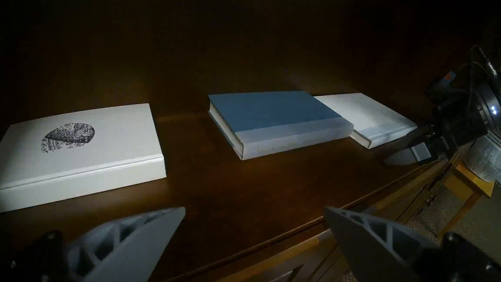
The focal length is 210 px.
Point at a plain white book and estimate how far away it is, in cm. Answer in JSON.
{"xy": [378, 125], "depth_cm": 44.3}
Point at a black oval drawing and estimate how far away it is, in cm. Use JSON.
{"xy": [73, 134], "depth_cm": 25.2}
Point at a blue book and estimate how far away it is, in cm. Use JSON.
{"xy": [260, 124], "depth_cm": 34.4}
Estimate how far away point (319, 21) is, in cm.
40.9
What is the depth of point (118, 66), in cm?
29.4
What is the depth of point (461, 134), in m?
0.253
